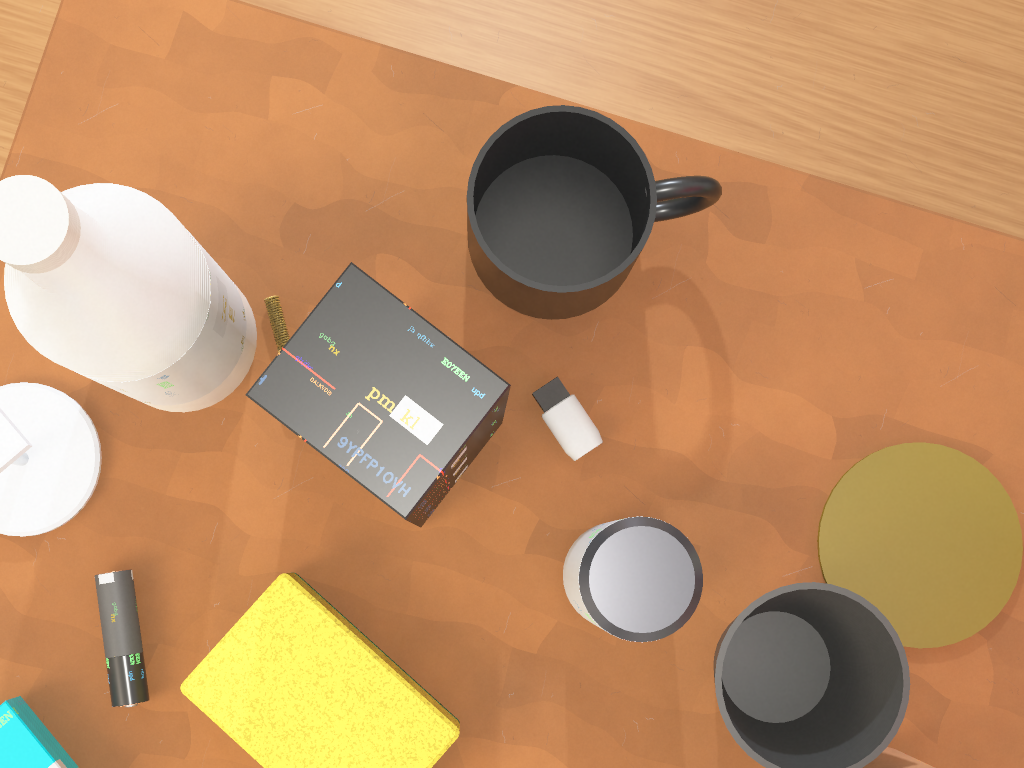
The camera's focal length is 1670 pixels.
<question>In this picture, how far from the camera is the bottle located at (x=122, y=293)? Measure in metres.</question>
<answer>Around 0.622 metres.</answer>
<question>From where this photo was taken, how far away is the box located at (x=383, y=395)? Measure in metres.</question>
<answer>Around 0.651 metres.</answer>
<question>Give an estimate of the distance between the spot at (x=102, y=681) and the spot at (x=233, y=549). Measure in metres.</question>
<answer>Around 0.091 metres.</answer>
